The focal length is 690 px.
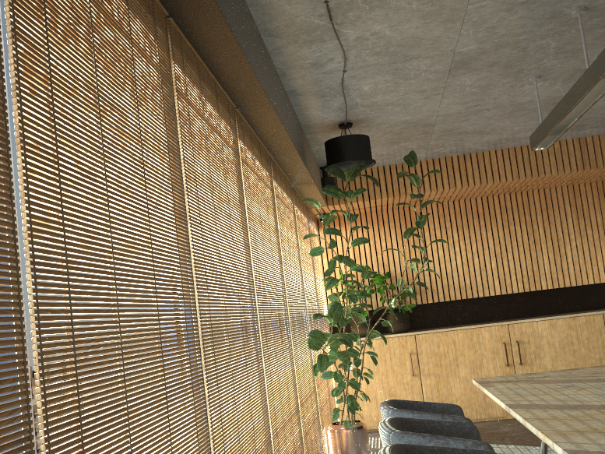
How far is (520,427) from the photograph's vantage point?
8.40m

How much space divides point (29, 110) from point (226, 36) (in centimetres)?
191

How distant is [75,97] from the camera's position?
2.01 meters

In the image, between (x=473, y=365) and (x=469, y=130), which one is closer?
(x=469, y=130)

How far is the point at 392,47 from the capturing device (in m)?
5.06

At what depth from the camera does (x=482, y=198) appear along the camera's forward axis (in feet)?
33.1

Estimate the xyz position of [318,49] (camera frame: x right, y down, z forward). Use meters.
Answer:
(0.11, -1.25, 4.93)

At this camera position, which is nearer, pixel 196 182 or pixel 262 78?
pixel 196 182

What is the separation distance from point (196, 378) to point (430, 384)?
6.82 meters

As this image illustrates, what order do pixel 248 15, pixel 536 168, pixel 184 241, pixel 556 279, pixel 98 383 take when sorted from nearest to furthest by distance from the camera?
pixel 98 383
pixel 184 241
pixel 248 15
pixel 536 168
pixel 556 279

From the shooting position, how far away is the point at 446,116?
7105mm

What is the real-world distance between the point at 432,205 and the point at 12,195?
8.94 meters

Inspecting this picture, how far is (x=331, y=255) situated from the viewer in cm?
1022

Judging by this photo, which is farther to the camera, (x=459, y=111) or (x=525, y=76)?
(x=459, y=111)

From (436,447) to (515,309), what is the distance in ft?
22.5

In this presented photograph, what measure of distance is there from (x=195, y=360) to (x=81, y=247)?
1.10 m

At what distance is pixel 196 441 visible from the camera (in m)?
2.72

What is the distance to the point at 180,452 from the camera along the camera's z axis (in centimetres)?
250

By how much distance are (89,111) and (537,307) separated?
8985 millimetres

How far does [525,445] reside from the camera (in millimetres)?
7382

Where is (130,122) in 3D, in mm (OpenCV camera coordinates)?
(-612, -370, 2460)

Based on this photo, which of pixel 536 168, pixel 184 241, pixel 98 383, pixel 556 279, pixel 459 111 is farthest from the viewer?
pixel 556 279

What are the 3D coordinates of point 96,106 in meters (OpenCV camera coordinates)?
(-0.64, -0.38, 2.16)
